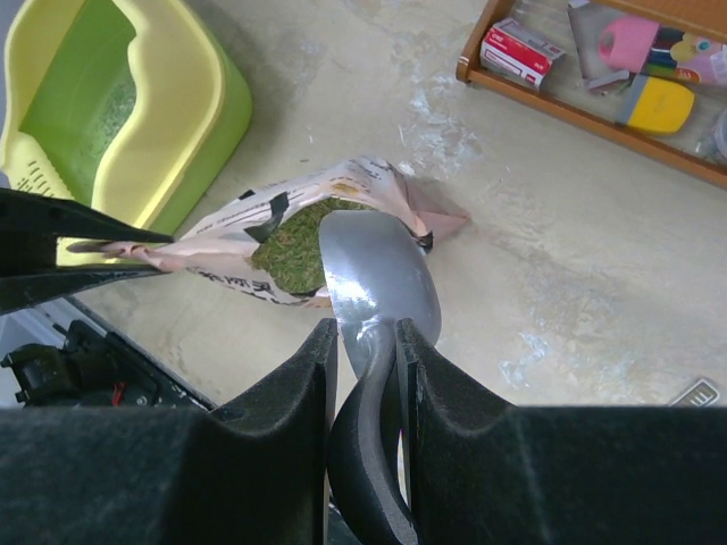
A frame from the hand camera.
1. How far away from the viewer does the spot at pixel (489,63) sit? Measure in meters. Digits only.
0.438
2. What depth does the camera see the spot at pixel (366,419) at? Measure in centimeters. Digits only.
10.9
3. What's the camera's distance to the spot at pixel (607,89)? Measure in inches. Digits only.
16.4
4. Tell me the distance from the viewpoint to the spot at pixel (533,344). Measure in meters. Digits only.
0.455
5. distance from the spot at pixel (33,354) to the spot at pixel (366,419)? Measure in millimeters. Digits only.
628
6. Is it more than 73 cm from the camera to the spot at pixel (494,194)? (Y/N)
N
